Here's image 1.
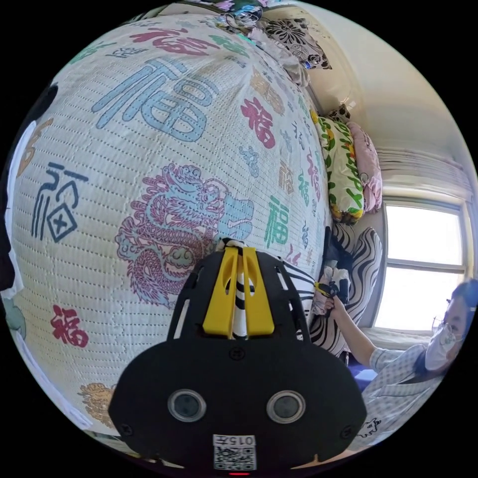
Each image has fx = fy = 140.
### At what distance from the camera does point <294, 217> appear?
Approximately 32.7 centimetres

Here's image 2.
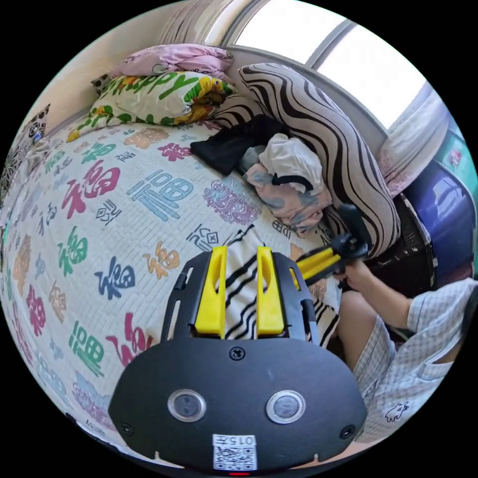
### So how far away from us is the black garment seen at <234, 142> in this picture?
Approximately 39.5 centimetres

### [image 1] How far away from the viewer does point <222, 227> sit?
Approximately 17.5 centimetres

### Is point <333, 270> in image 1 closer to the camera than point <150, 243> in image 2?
No

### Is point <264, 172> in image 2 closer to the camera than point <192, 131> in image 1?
No

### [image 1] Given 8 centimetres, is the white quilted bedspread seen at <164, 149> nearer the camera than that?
No

